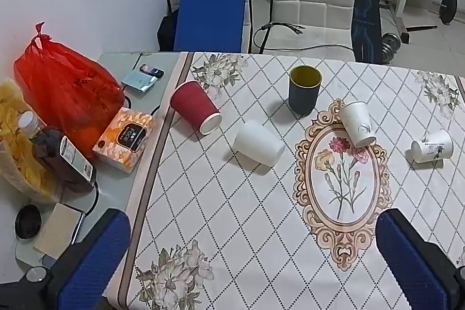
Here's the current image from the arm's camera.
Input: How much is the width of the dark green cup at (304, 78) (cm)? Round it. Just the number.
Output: 7
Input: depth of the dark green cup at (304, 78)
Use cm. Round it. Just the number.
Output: 70
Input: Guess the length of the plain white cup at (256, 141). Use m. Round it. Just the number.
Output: 0.10
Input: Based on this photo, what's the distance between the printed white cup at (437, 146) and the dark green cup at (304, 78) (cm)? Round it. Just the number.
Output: 36
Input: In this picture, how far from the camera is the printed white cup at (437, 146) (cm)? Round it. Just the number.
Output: 60
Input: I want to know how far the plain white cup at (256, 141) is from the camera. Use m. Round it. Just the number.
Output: 0.62
